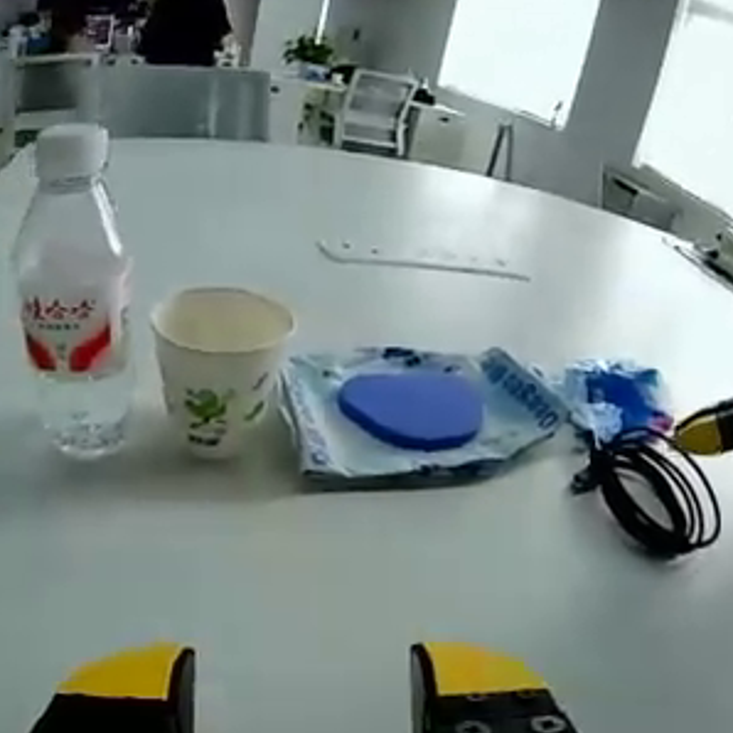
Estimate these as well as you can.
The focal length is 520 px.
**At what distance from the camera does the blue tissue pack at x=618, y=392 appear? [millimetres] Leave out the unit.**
410

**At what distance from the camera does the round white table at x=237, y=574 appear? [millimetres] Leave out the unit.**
240

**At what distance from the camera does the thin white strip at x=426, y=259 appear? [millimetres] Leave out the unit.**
594

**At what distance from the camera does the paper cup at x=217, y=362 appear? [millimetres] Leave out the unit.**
242

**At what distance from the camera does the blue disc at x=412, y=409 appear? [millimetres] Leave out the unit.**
342

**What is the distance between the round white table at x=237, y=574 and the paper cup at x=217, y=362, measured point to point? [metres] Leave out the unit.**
0.101

